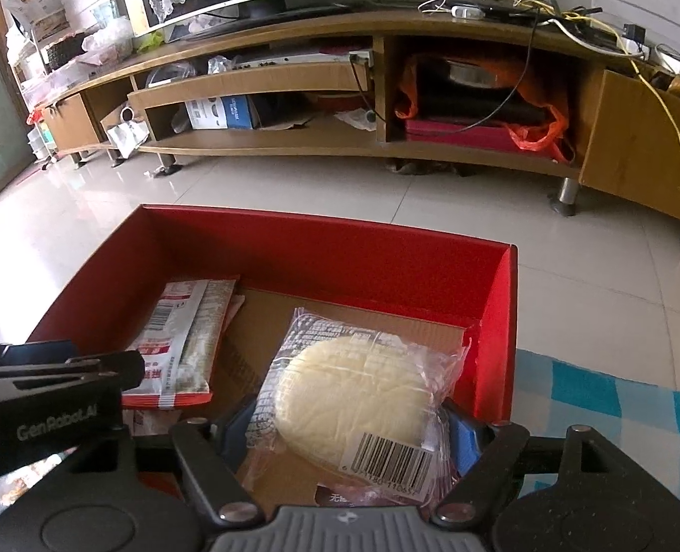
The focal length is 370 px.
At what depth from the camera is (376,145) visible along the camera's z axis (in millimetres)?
731

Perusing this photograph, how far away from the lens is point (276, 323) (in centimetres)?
25.3

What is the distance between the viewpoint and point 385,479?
96 mm

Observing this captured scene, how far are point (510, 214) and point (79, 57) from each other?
141.7cm

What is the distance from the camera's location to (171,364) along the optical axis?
191mm

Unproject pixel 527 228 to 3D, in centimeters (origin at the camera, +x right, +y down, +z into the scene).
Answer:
(38.0, -10.5, 68.6)

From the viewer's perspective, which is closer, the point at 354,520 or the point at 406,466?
the point at 354,520

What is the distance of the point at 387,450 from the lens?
0.099 meters

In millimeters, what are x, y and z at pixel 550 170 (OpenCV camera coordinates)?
(405, -215, 620)

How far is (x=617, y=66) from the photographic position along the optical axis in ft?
1.385

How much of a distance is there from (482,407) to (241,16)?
118.6 centimetres

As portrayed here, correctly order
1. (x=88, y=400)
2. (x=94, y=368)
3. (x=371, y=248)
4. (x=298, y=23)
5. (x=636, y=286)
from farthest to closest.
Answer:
(x=298, y=23), (x=636, y=286), (x=371, y=248), (x=94, y=368), (x=88, y=400)

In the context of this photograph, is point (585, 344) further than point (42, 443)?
Yes

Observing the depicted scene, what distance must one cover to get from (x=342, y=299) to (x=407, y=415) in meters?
0.156

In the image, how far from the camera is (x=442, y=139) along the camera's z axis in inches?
26.64

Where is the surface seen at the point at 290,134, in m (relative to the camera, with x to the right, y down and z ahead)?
(-0.116, -0.334, 0.824)

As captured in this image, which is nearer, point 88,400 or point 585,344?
point 88,400

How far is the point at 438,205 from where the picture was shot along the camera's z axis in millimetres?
758

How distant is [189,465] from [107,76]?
1172 millimetres

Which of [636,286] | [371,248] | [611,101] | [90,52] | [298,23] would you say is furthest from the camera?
[90,52]

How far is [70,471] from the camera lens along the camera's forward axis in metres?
0.061

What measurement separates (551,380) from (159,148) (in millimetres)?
1067

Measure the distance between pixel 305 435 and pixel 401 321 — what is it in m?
0.149
